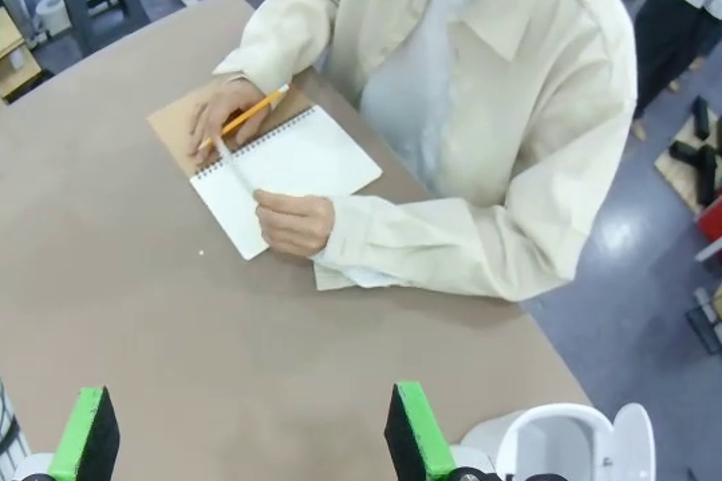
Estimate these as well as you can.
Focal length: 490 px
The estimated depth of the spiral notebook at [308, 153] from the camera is 626 millimetres.
